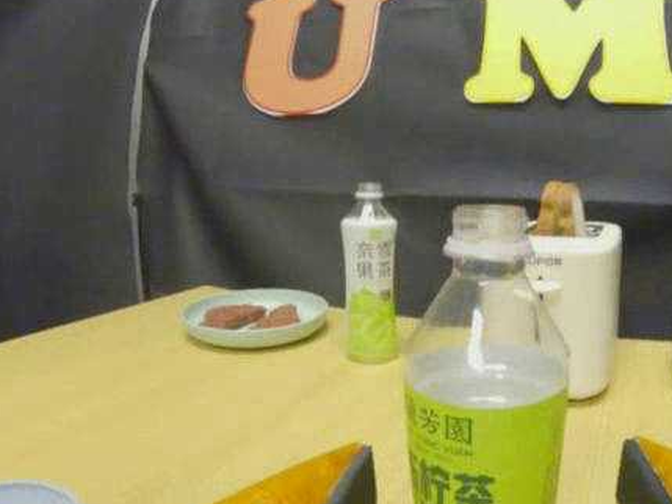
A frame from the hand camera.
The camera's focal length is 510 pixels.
**Question:** Camera-wise, the white container at [583, 304] or the plate at [254, 318], which is closer? Answer in a sentence.
**Answer:** Between the plate at [254, 318] and the white container at [583, 304], the nearer to the camera turns out to be the white container.

**Question:** What depth would a depth sensor at the camera report for the bottle at [487, 414]? A rough figure will do. Answer in a sentence.
**Answer:** The range from the camera to the bottle at [487, 414] is 14 cm.

**Question:** Find the difference in distance from the camera, the spot at pixel [342, 288] versus the spot at pixel [660, 196]. A rough figure will do. Answer in a sentence.
**Answer:** The distance from the camera to the spot at pixel [342, 288] exceeds that to the spot at pixel [660, 196] by 30 cm.

**Question:** The bottle at [487, 414] and the plate at [254, 318]: distance? A rough figure will do. Answer in a sentence.
**Answer:** Taking depth into account, the bottle at [487, 414] and the plate at [254, 318] are 57 cm apart.

**Question:** If I'm looking through this camera, how far away is the spot at pixel [318, 362]? A rough figure will do. Answer in a sentence.
**Answer:** The depth of the spot at pixel [318, 362] is 54 cm.

